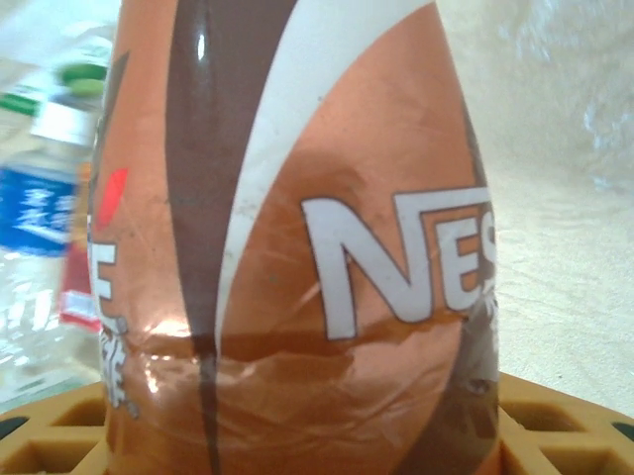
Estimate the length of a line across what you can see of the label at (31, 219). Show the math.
Physical span ≈ 4.5 cm
Endpoints: (27, 253), (38, 177)
Apparent span = √((38 - 27)² + (253 - 177)²) = 77 px
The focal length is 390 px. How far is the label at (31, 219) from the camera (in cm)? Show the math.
Distance from the camera = focal length × physical span / apparent span = 390 × 4.5 / 77 = 22.8 cm
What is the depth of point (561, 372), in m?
0.180
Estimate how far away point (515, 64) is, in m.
0.182
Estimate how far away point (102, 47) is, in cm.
21.0
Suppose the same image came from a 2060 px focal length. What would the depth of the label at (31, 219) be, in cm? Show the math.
Distance from the camera = focal length × physical span / apparent span = 2060 × 4.5 / 77 = 120.4 cm
